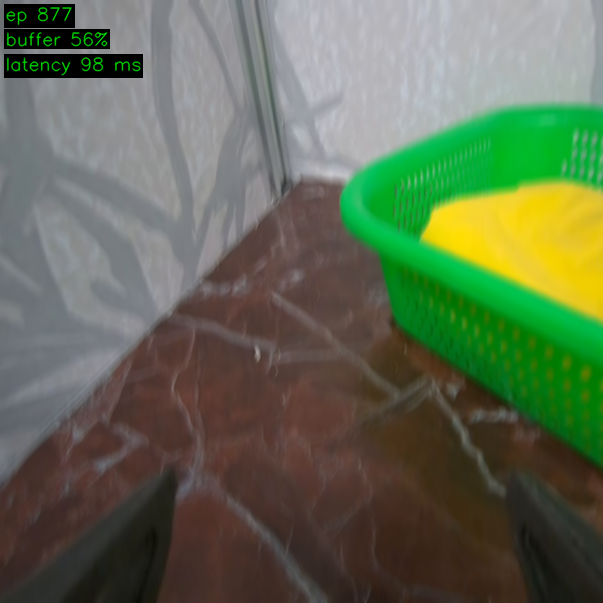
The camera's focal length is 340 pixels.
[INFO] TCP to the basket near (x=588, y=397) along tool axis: 5 centimetres
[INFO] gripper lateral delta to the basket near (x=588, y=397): 11 centimetres to the right
